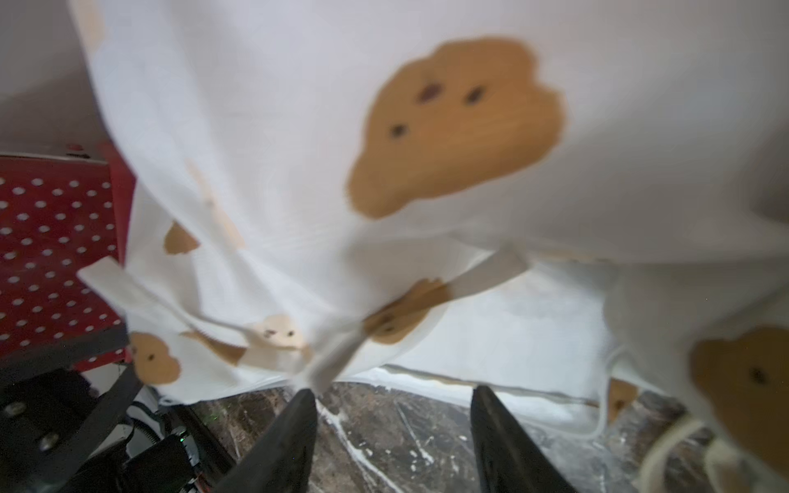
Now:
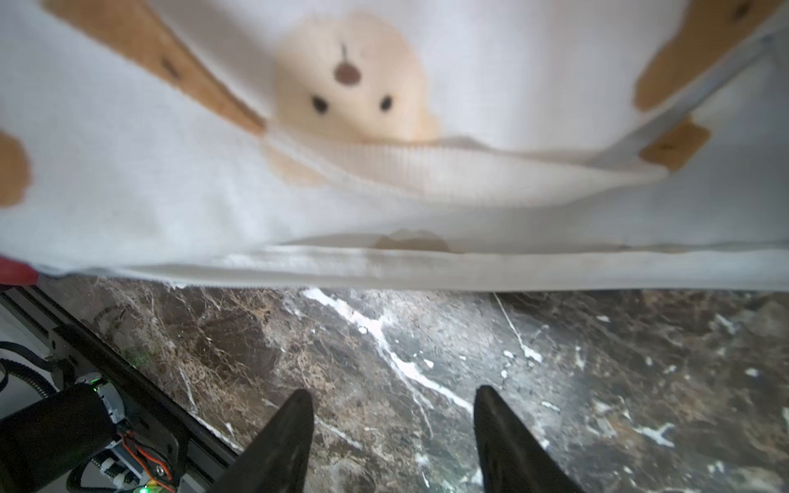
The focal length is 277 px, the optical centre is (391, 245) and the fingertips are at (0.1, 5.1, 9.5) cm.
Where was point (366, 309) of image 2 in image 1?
[330, 407]
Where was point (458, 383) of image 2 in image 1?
[388, 469]
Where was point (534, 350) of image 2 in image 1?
[428, 453]
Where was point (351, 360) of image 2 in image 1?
[325, 441]
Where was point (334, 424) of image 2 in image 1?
[320, 487]
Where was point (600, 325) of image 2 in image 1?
[461, 443]
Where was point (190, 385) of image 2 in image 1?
[236, 442]
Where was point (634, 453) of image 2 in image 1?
out of view
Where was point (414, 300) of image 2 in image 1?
[356, 405]
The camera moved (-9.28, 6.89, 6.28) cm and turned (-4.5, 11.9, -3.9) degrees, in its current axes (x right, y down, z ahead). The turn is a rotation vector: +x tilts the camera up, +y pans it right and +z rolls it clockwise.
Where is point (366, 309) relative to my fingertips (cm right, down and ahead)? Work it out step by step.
Match in image 1: (330, 407)
Lens distortion: small
Without the rotation = (330, 407) rotated by (4.5, -11.9, 3.9) degrees = (259, 383)
Parallax in x = 259 − 366 = -107 px
Pixels from centre = 259 − 391 = -132 px
Depth = (focal length × move right − pixels from centre × move ahead) ÷ parallax = (277 × (-9.28) − (-132) × 6.28) ÷ (-107) = (-2570.56 − (-828.96)) ÷ (-107) = -1741.6 ÷ (-107) = 16.3 cm
Right of the camera ≈ -1.4 cm
Down from the camera ≈ 3.5 cm
Offset = (right, down, depth) − fingertips = (-1.4, 3.5, 16.3) − (0.1, 5.1, 9.5) = (-1.5, -1.6, 6.8) cm
Between the fingers? no
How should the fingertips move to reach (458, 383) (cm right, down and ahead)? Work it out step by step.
Match in image 1: (388, 469)
Lens distortion: small
Without the rotation = (388, 469) rotated by (4.5, -11.9, 3.9) degrees = (317, 438)
Parallax in x = 317 − 458 = -141 px
Pixels from centre = 317 − 391 = -74 px
Depth = (focal length × move right − pixels from centre × move ahead) ÷ parallax = (277 × (-9.28) − (-74) × 6.28) ÷ (-141) = (-2570.56 − (-464.72)) ÷ (-141) = -2105.84 ÷ (-141) = 14.9 cm
Right of the camera ≈ 3.7 cm
Down from the camera ≈ 6.9 cm
Offset = (right, down, depth) − fingertips = (3.7, 6.9, 14.9) − (0.1, 5.1, 9.5) = (3.6, 1.8, 5.4) cm
Between the fingers? no
